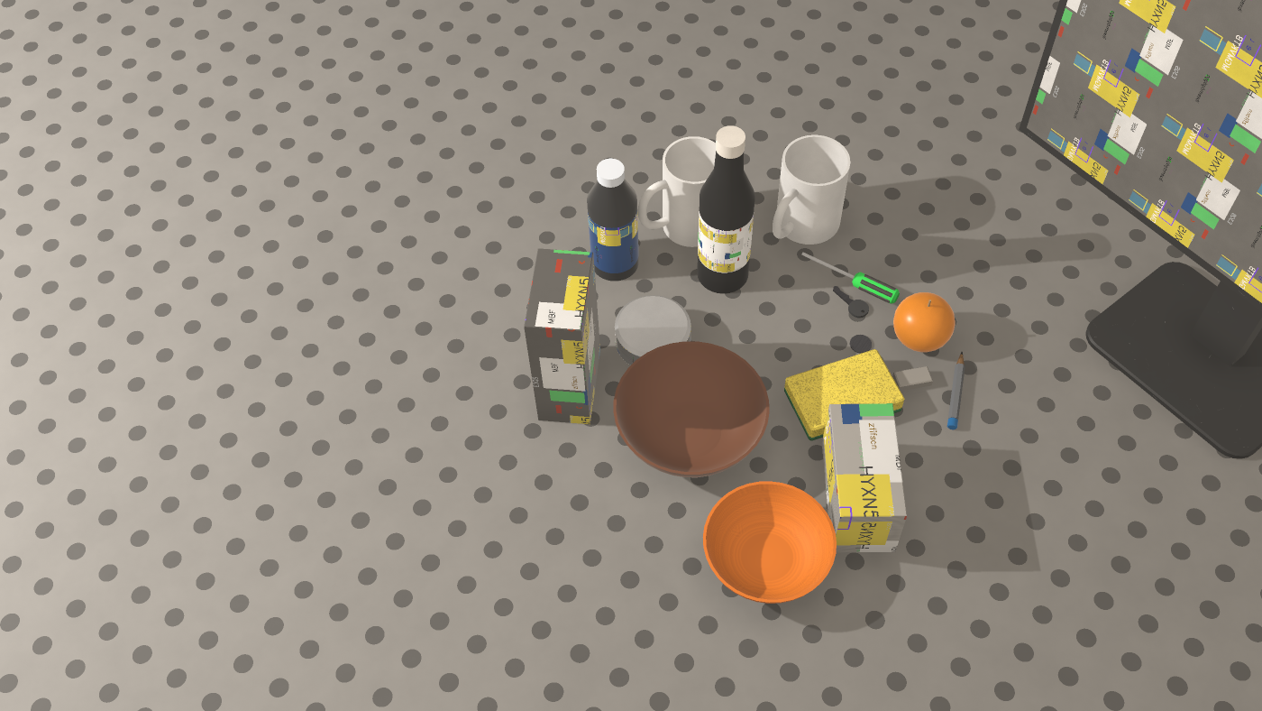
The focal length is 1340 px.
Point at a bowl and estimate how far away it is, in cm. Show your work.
Position in the image: (769, 542)
Edge pixels: (723, 496), (815, 588)
Size in pixels = sqrt((815 - 723)**2 + (588 - 496)**2) = 130 px
Physical size ~ 12.9 cm
Distance = focal length * physical size / size in pixels = 1340 * 12.9 / 130 = 133.0 cm
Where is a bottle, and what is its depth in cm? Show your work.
Position in the image: (613, 223)
Edge pixels: (588, 221), (636, 219)
Size in pixels = sqrt((636 - 588)**2 + (221 - 219)**2) = 48 px
Physical size ~ 5.3 cm
Distance = focal length * physical size / size in pixels = 1340 * 5.3 / 48 = 148.0 cm
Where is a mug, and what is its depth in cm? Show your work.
Position in the image: (811, 202)
Edge pixels: (804, 244), (819, 135)
Size in pixels = sqrt((819 - 804)**2 + (244 - 135)**2) = 110 px
Physical size ~ 12.6 cm
Distance = focal length * physical size / size in pixels = 1340 * 12.6 / 110 = 153.5 cm
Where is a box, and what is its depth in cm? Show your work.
Position in the image: (864, 477)
Edge pixels: (857, 404), (870, 551)
Size in pixels = sqrt((870 - 857)**2 + (551 - 404)**2) = 148 px
Physical size ~ 14.8 cm
Distance = focal length * physical size / size in pixels = 1340 * 14.8 / 148 = 134.0 cm
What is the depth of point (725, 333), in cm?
151.7
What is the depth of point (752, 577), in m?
1.35
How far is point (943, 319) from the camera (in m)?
1.45
